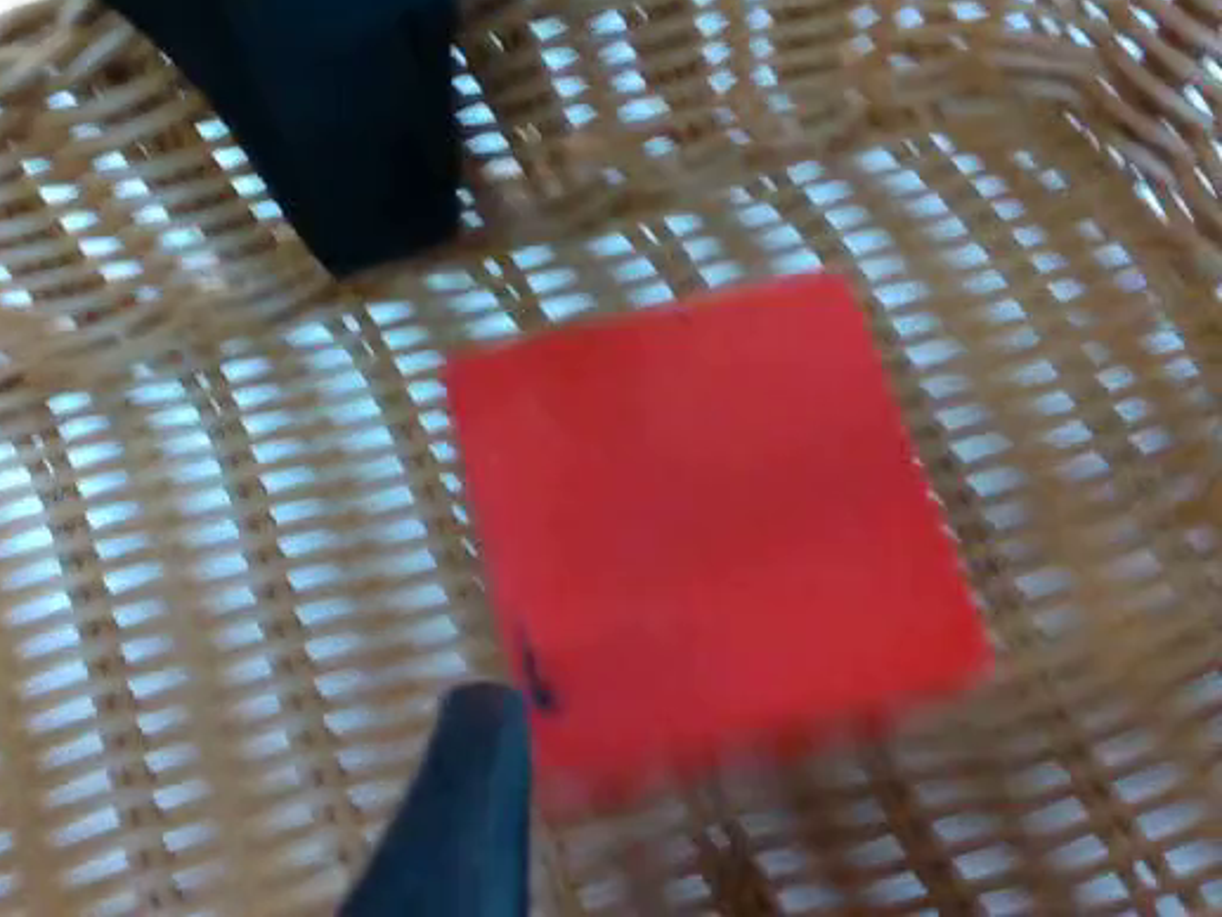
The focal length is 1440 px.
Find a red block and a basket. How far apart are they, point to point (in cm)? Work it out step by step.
Red block: at (719, 551), depth ≈ 16.9 cm
Basket: at (95, 587), depth ≈ 22.0 cm
Difference across the image ≈ 8.7 cm
Depth difference = 22.0 - 16.9 = 5.1 cm
Straight-line distance = sqrt(difference across the image^2 + depth difference^2) = sqrt(8.7^2 + 5.1^2) = 10.1 cm
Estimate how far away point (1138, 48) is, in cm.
22.4
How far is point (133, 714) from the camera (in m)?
0.21
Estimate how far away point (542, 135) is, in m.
0.23
